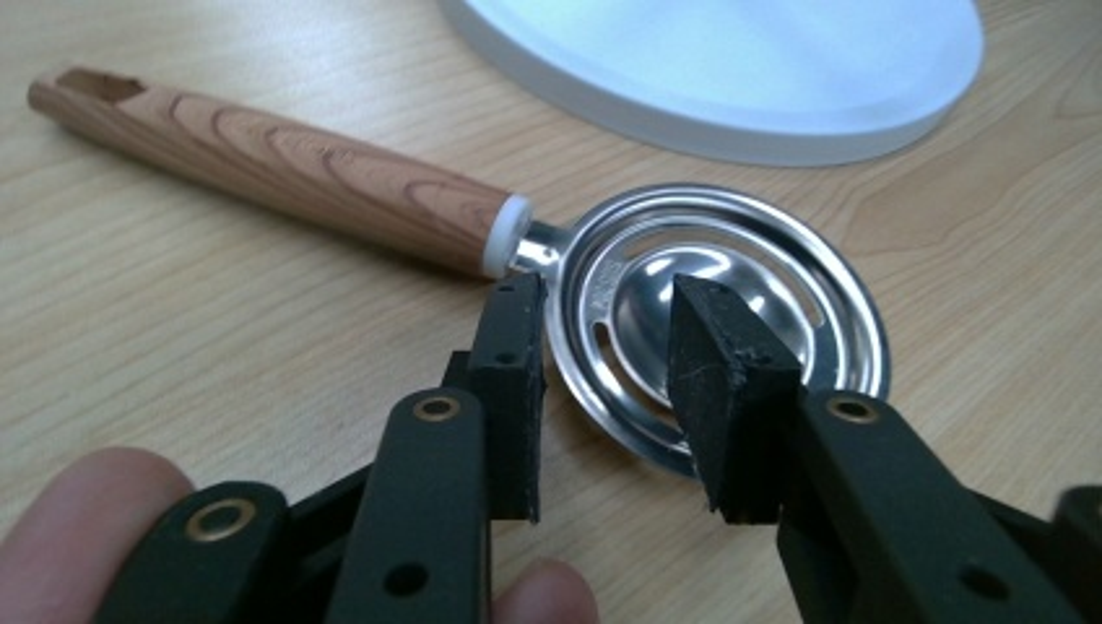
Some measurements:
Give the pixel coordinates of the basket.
The camera can't see the basket from here.
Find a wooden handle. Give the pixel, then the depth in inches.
(x=274, y=162), 4.7 inches
